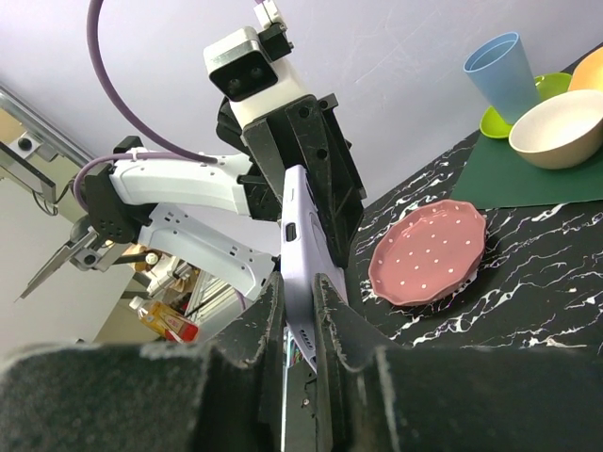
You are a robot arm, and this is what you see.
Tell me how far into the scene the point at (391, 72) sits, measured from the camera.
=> Approximately 69.7 cm.
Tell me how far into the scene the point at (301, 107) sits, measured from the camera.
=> Approximately 26.0 cm.
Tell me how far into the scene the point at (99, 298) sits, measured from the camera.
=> Approximately 243.5 cm.
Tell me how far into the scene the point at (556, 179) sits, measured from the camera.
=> Approximately 49.8 cm.
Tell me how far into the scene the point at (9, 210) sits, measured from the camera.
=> Approximately 217.8 cm.
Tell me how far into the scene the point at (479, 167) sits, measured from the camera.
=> Approximately 63.0 cm.
